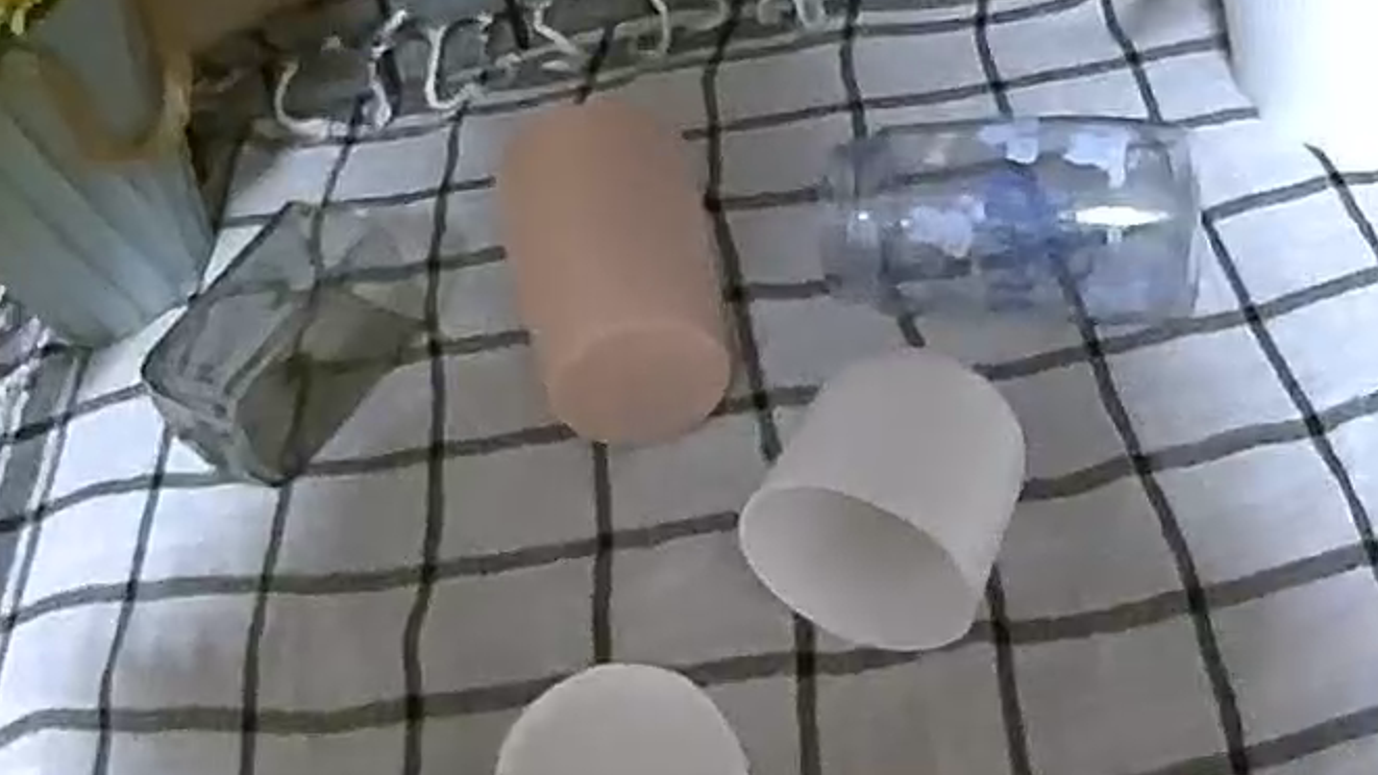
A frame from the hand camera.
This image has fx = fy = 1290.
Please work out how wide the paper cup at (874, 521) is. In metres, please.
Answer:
Approx. 0.061 metres
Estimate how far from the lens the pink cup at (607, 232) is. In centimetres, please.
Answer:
Approx. 40.6 centimetres
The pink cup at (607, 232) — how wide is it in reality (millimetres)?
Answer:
Approx. 67 millimetres
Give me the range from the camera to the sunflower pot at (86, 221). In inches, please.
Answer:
Approx. 18.0 inches
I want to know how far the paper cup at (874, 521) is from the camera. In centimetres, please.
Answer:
Approx. 32.5 centimetres
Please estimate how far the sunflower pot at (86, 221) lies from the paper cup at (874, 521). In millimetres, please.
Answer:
Approx. 363 millimetres
